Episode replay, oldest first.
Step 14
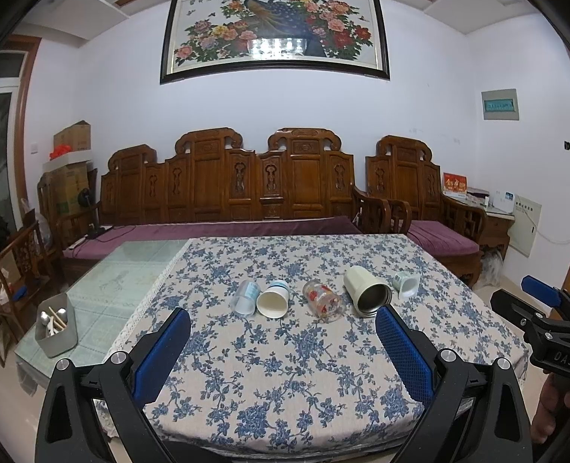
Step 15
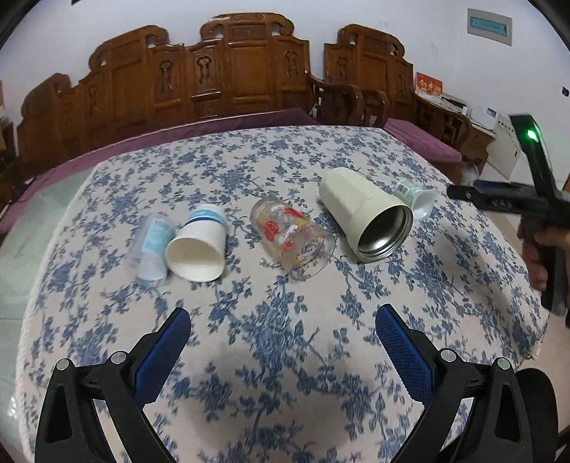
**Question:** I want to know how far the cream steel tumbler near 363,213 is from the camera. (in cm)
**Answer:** About 25.3 centimeters.

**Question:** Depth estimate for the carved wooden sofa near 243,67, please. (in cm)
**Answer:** About 102.5 centimeters.

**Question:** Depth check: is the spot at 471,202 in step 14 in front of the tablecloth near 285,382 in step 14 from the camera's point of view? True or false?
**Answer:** False.

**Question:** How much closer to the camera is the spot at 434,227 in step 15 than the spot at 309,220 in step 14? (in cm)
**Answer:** 119.1 centimeters.

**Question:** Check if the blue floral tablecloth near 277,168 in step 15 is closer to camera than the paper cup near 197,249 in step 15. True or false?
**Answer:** False.

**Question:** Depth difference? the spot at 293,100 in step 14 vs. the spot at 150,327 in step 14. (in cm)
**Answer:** About 105.4 centimeters.

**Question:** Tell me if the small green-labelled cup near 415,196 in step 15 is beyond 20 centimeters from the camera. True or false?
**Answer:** True.

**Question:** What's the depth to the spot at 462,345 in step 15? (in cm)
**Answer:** About 19.9 centimeters.

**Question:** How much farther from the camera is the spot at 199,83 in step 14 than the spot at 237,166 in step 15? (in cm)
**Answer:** 94.4 centimeters.

